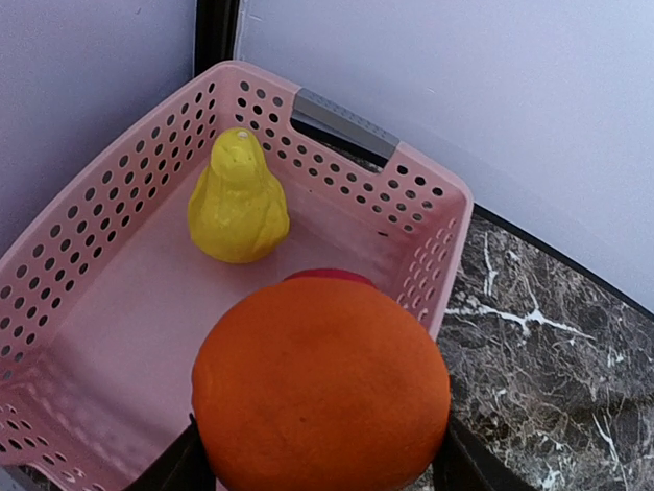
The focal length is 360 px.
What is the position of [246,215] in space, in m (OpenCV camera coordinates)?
(-0.048, -0.018, 0.209)

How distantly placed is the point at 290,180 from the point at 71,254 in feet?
0.602

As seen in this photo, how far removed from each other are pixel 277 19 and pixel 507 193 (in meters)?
0.293

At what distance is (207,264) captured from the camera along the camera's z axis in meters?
0.244

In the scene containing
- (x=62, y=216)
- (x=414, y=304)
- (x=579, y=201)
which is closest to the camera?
(x=62, y=216)

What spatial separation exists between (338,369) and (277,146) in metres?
0.237

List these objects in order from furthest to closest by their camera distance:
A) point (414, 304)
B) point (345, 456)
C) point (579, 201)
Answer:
1. point (579, 201)
2. point (414, 304)
3. point (345, 456)

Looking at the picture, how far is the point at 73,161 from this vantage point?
0.666 ft

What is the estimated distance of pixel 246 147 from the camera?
194 millimetres

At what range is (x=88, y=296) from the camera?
8.20 inches

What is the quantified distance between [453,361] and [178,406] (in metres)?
0.205

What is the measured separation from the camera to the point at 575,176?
0.304 metres

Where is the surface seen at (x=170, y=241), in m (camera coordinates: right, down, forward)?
(-0.114, -0.003, 0.245)

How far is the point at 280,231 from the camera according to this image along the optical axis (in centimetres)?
22.7

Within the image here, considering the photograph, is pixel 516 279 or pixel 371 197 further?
pixel 516 279

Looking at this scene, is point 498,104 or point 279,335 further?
point 498,104

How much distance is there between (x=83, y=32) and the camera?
155 millimetres

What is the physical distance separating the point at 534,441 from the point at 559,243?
0.243 meters

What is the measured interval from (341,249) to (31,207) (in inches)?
9.04

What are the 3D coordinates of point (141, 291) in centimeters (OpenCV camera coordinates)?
(-12.7, 3.2, 22.2)

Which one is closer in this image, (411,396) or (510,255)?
(411,396)

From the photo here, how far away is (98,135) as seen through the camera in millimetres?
220

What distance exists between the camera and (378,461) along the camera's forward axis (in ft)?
0.217
